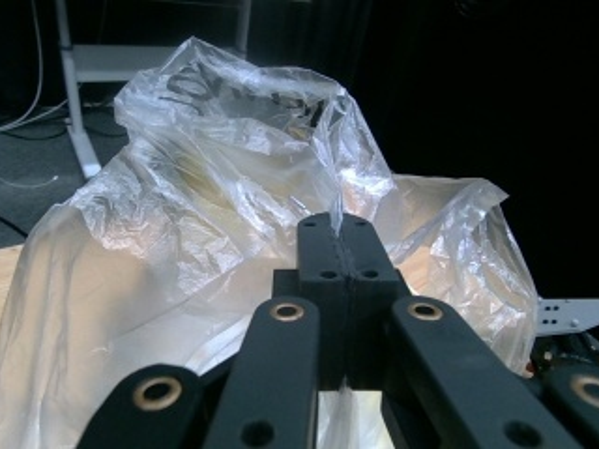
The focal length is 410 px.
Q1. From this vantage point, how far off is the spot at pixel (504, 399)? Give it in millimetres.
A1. 52mm, roughly.

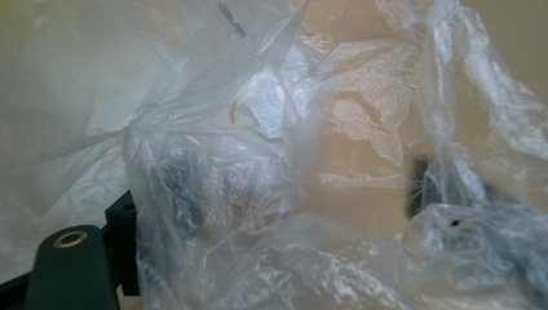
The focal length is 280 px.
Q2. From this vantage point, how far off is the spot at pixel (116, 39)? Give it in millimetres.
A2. 149mm, roughly.

